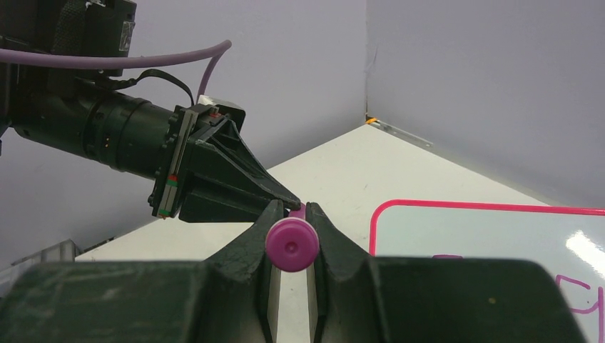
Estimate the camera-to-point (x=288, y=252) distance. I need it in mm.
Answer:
81 mm
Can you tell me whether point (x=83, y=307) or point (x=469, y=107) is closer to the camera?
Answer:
point (x=83, y=307)
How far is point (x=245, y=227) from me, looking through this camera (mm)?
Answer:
550 mm
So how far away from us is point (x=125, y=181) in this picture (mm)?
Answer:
588 mm
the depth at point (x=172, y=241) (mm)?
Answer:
543 mm
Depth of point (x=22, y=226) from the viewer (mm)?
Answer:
525 mm
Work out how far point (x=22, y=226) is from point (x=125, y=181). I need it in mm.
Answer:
175 mm
